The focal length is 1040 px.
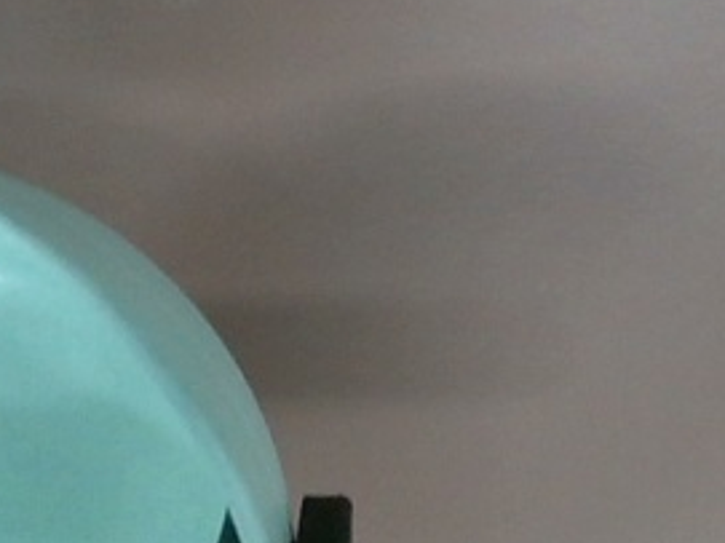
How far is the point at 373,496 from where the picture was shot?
0.942 feet

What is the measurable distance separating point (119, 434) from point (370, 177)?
0.093m

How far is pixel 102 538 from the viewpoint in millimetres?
204

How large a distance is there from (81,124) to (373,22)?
76mm

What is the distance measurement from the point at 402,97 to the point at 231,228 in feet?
0.178

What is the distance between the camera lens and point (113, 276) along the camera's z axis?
0.148 metres

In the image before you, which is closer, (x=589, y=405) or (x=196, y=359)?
(x=196, y=359)

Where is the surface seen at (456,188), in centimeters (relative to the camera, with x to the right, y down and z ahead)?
(2.3, -2.1, 25.9)

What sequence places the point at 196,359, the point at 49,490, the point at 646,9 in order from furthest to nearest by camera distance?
the point at 646,9
the point at 49,490
the point at 196,359

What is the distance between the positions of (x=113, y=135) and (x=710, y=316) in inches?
6.27

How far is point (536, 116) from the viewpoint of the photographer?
25.3 cm

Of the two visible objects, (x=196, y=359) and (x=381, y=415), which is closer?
(x=196, y=359)

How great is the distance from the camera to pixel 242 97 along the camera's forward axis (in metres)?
0.251

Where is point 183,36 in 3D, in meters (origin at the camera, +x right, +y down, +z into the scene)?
(-0.043, -0.057, 0.246)

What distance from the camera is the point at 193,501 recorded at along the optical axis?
0.199 meters

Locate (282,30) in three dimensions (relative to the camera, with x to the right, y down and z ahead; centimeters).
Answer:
(-1.9, -5.8, 24.5)

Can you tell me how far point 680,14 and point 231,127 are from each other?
11.2 centimetres

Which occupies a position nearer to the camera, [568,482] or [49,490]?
[49,490]

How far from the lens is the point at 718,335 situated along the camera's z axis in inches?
10.74

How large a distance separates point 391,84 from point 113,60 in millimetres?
68

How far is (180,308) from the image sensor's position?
0.162 metres

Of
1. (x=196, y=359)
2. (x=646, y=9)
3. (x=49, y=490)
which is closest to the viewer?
(x=196, y=359)

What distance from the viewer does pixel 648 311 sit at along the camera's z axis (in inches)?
10.65
